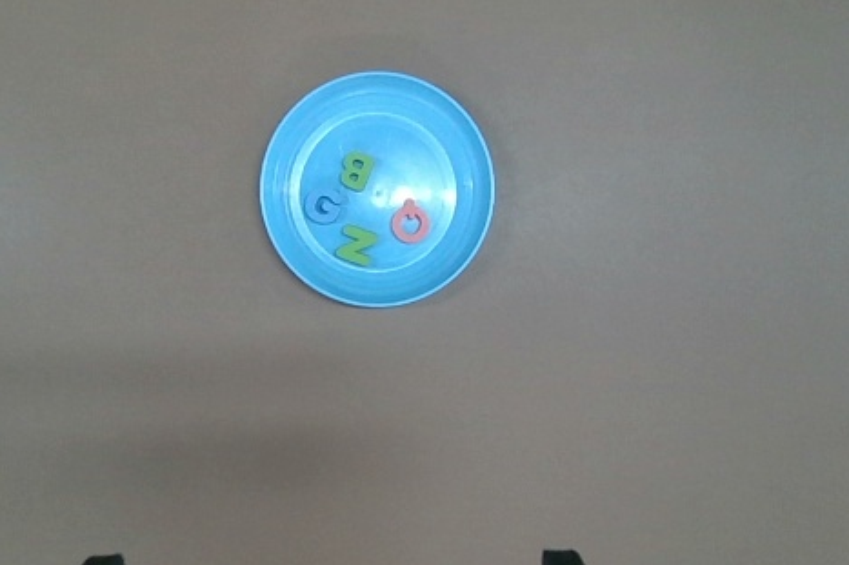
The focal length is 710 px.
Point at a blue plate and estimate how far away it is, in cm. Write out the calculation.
Location: (422, 124)
Endpoints: (294, 107), (461, 274)
Size in pixels = √((461 − 294)² + (274 − 107)²) = 236 px
Actual size ≈ 20.0 cm
Depth = focal length × actual size / size in pixels = 710 × 20.0 / 236 = 60.2 cm
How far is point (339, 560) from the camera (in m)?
0.640
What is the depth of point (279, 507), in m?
0.638
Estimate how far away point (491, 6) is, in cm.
60.4
